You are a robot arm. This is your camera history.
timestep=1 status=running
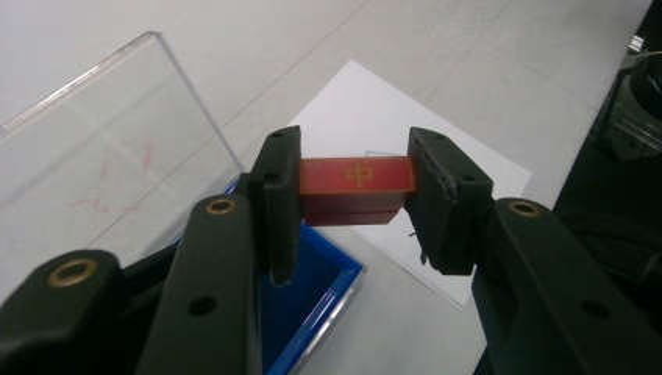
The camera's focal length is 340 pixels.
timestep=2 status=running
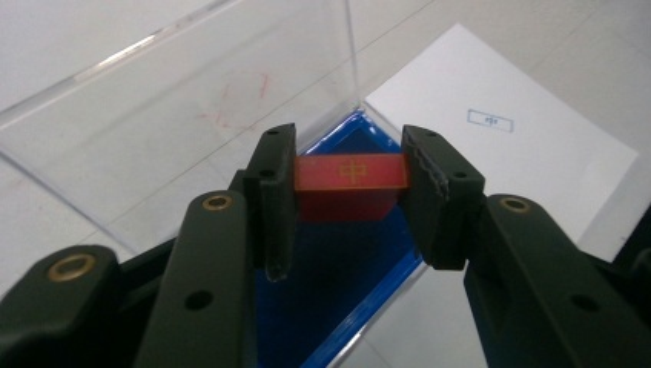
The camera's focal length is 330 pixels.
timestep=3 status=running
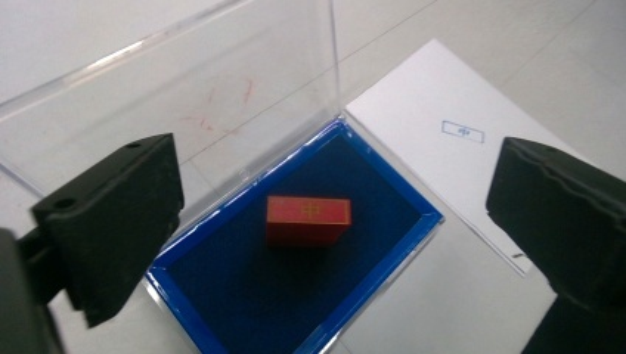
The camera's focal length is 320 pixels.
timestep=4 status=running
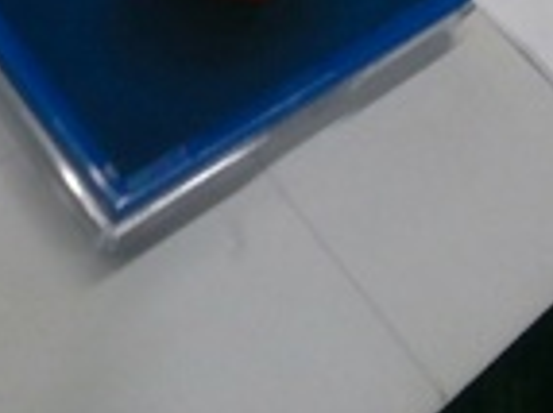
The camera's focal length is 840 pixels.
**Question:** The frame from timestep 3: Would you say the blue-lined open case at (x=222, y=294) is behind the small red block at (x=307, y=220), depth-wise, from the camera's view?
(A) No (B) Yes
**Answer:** B

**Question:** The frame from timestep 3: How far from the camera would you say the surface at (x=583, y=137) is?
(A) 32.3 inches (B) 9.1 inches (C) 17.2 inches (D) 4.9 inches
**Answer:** B

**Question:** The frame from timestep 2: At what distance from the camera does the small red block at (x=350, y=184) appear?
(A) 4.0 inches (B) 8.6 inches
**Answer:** A

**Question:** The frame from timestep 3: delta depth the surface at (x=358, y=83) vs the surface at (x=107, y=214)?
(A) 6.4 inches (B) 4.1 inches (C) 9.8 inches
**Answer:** A

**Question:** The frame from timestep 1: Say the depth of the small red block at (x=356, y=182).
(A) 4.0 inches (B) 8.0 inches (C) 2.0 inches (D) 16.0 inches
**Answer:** A

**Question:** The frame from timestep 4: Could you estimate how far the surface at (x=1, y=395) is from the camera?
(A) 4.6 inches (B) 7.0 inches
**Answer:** B

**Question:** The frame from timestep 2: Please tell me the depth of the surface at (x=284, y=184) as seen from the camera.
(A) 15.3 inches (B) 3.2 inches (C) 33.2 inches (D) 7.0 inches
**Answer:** B

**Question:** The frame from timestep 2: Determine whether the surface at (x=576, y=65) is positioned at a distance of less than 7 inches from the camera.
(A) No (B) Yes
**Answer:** A

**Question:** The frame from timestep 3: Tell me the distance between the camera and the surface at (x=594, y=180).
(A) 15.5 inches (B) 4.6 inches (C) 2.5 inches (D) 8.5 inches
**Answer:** C

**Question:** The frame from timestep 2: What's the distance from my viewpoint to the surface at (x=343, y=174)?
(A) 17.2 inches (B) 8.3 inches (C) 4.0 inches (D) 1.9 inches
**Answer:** C

